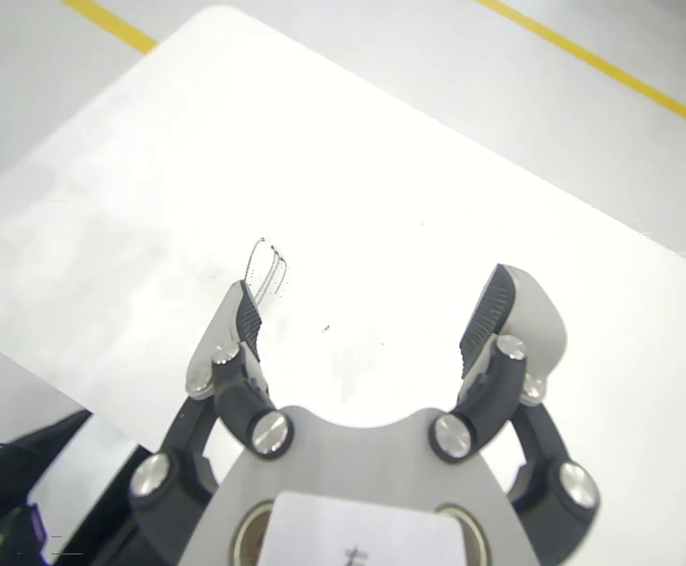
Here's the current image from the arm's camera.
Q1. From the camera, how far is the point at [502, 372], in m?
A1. approximately 0.071 m

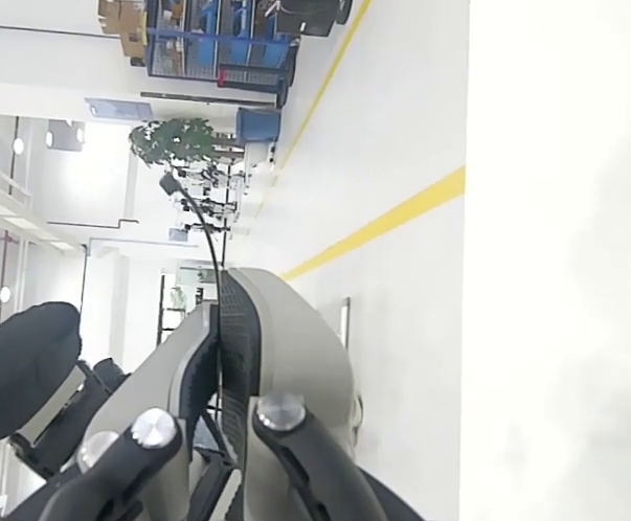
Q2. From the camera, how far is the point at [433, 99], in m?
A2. approximately 2.121 m

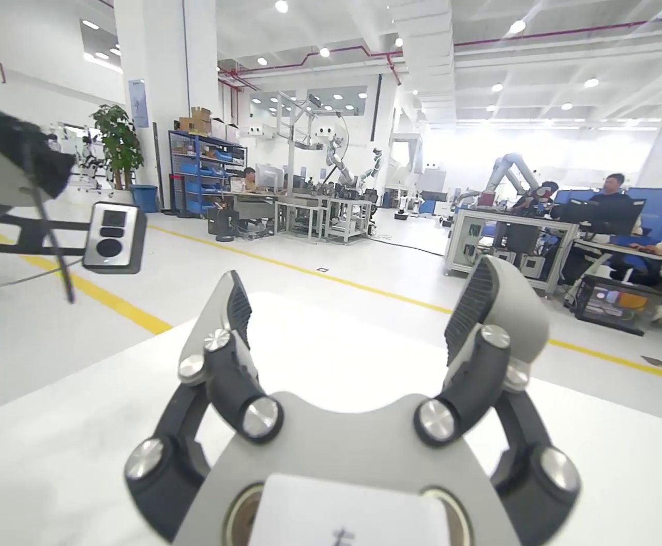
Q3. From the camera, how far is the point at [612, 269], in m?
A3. approximately 2.438 m

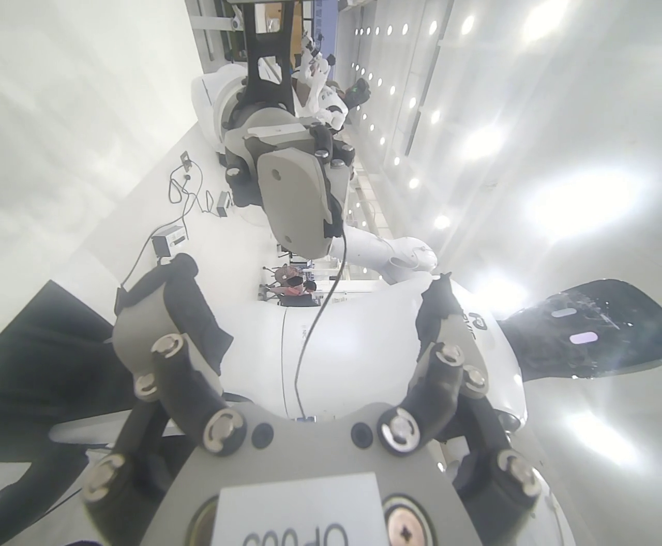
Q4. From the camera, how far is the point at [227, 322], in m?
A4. approximately 0.434 m

